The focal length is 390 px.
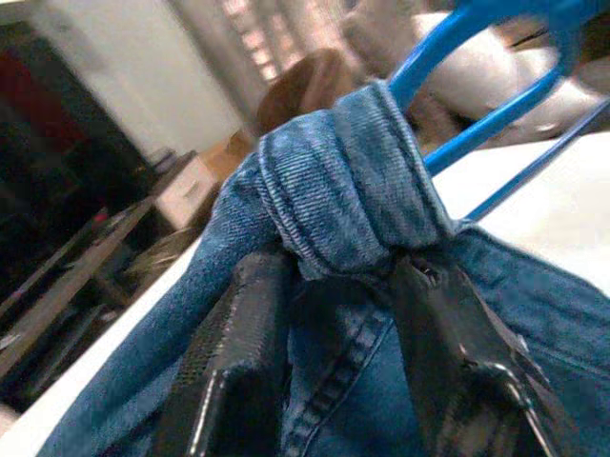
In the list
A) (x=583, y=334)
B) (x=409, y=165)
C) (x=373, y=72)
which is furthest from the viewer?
(x=373, y=72)

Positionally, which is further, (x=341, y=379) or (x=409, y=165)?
(x=341, y=379)

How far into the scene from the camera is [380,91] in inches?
3.16

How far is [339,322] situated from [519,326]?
50mm

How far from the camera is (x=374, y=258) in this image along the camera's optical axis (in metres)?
0.085

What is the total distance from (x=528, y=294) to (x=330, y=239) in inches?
2.42

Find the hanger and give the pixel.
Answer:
(521, 103)

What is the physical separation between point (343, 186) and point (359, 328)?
0.157ft

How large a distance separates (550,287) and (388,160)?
0.213ft

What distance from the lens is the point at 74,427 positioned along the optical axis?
10.3 cm

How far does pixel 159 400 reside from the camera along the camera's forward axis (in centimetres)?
10.2

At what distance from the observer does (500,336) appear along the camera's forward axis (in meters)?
0.063

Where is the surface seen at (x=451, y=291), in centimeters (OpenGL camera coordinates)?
(2.6, -1.1, -7.0)

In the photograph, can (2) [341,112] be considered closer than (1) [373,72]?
Yes

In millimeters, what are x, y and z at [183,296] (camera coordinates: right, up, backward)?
(-32, -17, -98)

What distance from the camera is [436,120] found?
92.0cm

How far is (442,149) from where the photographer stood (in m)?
0.107

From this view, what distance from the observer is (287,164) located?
8.5 centimetres
